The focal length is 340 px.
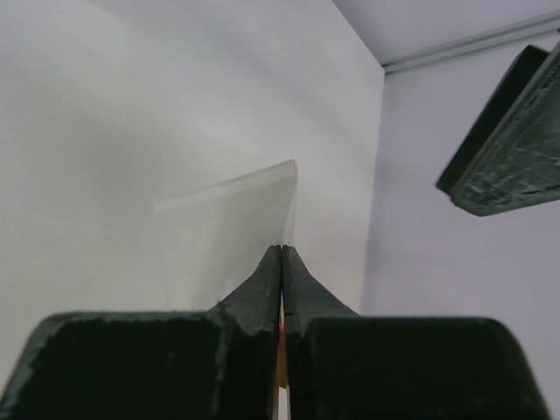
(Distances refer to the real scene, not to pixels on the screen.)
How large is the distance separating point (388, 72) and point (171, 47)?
0.64 m

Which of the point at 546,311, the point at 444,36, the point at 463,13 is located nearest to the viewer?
the point at 546,311

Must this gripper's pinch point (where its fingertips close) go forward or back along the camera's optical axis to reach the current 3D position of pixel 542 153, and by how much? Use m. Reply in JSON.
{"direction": "back", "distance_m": 0.045}

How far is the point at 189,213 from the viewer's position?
399mm

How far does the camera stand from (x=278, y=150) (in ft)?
1.74

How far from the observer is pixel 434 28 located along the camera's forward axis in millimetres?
731

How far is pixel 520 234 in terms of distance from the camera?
611 mm

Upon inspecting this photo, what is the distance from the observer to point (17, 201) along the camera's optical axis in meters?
0.28

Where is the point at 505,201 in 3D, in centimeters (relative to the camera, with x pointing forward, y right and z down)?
(11.2, 7.3, -0.3)

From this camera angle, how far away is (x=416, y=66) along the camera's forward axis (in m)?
0.82

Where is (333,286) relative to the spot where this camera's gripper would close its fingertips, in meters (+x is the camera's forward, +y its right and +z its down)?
(0.503, 0.096, 0.125)

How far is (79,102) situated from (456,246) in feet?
2.17

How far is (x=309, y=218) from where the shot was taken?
1.939ft

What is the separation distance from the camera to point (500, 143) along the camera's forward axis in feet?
0.36

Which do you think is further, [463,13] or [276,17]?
[463,13]

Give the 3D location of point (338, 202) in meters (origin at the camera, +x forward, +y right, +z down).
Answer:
(0.666, 0.105, -0.018)

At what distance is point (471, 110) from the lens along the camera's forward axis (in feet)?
2.37

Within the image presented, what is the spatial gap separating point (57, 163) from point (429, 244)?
65.4cm

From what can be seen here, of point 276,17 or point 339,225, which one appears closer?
point 276,17

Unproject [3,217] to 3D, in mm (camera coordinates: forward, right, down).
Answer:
(270, -224, 4)

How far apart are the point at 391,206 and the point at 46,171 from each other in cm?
66.2

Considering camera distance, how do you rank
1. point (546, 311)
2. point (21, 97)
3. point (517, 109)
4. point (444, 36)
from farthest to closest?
point (444, 36) → point (546, 311) → point (21, 97) → point (517, 109)

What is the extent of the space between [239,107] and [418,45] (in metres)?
0.55

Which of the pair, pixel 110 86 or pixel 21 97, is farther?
pixel 110 86

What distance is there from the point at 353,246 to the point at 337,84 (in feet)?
1.07

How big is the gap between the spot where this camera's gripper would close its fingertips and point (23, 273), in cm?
25.3

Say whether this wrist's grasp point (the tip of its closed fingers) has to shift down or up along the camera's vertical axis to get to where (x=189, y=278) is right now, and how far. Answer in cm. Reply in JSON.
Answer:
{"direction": "down", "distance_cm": 3.8}
